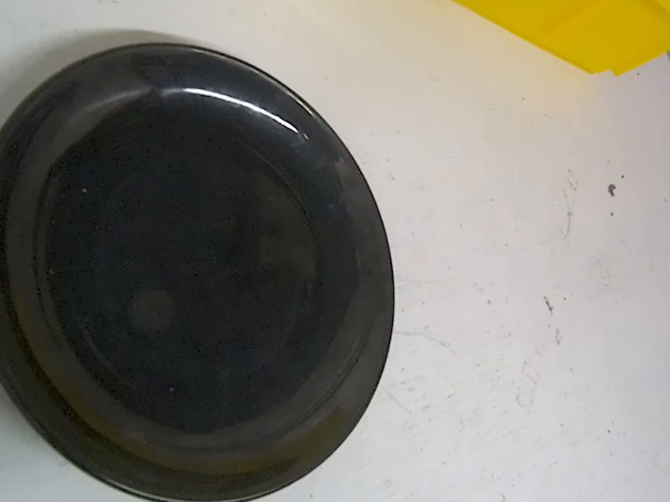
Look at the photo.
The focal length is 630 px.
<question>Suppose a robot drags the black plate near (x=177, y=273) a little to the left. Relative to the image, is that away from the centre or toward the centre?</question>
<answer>Away from the centre</answer>
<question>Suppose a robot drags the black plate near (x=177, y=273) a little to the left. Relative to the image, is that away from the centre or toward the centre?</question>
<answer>Away from the centre</answer>
